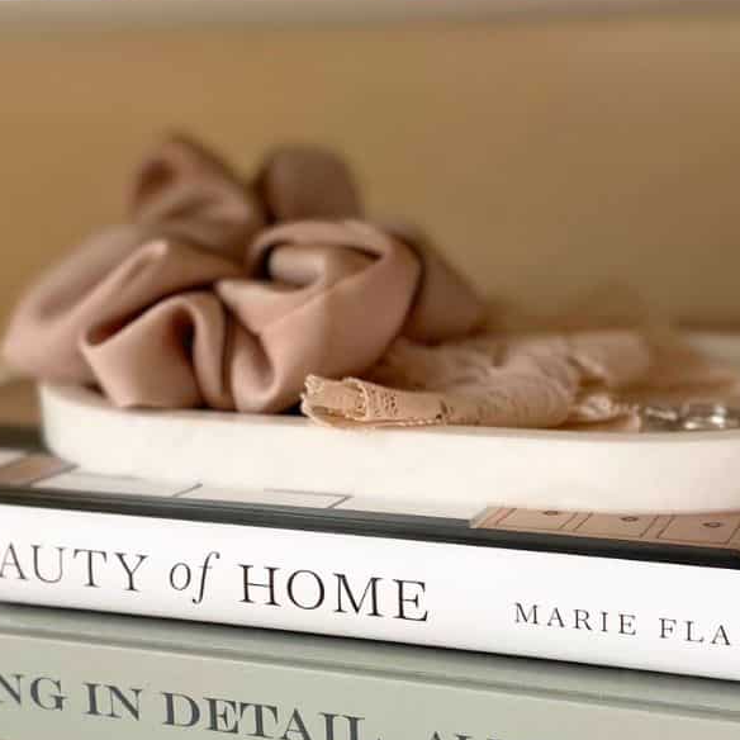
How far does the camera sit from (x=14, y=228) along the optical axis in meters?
0.99

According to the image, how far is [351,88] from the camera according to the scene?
915 millimetres

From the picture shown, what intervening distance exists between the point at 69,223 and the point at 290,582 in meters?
0.63

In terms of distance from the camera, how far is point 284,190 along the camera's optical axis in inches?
21.1

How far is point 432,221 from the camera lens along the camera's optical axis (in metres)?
0.93

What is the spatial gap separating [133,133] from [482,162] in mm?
228

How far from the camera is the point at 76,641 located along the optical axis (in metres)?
0.41

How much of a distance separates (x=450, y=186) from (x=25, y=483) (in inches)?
20.5

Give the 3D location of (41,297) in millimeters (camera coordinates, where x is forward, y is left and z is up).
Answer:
(482, 108, 24)

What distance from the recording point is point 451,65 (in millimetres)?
895

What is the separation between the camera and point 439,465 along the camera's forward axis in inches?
15.9

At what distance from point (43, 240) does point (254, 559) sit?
64cm

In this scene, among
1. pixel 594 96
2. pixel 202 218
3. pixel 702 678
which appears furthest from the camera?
pixel 594 96

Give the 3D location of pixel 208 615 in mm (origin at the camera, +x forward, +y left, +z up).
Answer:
(405, 45, -68)

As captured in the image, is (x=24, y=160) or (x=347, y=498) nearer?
(x=347, y=498)

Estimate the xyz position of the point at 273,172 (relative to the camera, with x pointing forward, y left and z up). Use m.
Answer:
(0.54, 0.04, 0.07)

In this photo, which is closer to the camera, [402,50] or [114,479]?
[114,479]

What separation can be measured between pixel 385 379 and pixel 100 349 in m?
0.09

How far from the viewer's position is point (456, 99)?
0.90 m

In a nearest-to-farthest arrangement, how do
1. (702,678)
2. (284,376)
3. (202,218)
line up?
(702,678), (284,376), (202,218)

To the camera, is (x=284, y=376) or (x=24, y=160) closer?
(x=284, y=376)

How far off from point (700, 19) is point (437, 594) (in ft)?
1.76

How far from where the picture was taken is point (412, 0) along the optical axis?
48 centimetres
